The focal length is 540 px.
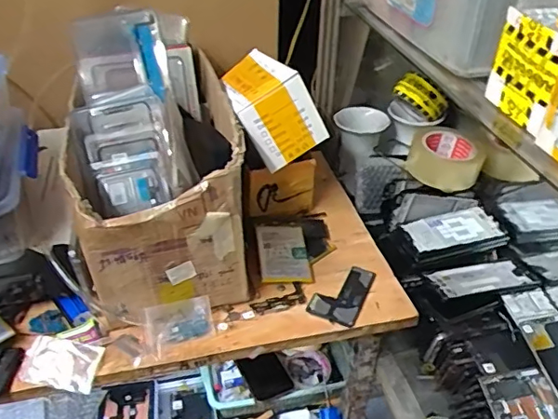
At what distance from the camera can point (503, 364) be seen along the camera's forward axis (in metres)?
0.71

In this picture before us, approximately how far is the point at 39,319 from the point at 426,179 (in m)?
0.60

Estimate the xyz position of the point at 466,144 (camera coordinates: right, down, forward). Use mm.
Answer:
(310, -107, 893)

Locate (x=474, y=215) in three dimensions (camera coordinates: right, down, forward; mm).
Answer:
(314, 10, 866)

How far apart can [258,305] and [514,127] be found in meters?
0.34

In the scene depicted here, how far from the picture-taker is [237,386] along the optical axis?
0.95m

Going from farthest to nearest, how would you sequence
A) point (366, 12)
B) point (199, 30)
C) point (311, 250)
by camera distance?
point (199, 30) → point (366, 12) → point (311, 250)

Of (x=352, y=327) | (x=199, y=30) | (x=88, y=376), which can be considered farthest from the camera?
(x=199, y=30)

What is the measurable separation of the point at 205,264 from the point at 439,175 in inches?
18.12

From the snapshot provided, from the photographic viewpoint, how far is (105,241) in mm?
532

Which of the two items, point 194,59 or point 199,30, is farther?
point 199,30

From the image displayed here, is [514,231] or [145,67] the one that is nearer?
[145,67]

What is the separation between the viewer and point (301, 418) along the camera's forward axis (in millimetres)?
937

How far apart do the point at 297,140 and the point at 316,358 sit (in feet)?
1.59

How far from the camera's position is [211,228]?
1.837ft

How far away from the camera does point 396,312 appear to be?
64.9cm

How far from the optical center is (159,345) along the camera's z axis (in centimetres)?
57.7

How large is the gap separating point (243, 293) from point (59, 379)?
21.4 centimetres

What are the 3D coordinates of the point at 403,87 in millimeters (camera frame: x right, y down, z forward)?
(211, -206, 914)

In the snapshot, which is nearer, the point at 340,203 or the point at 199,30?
the point at 340,203

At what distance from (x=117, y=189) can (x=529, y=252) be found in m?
0.62

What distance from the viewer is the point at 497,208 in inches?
34.75

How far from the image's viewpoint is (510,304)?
759 mm
